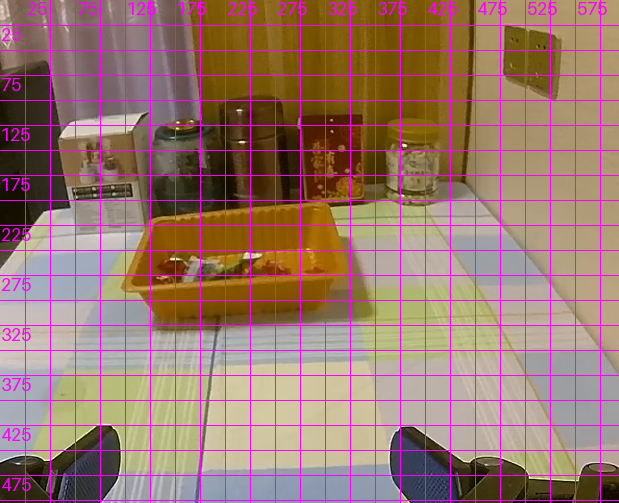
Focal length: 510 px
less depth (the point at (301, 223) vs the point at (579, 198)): point at (579, 198)
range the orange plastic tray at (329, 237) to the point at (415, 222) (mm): 229
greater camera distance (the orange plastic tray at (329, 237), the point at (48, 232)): point at (48, 232)
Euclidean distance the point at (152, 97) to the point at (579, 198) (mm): 1453
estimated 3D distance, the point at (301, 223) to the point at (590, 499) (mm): 706
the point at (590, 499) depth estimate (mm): 72
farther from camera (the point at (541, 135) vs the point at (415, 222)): point at (415, 222)
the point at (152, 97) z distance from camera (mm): 1672
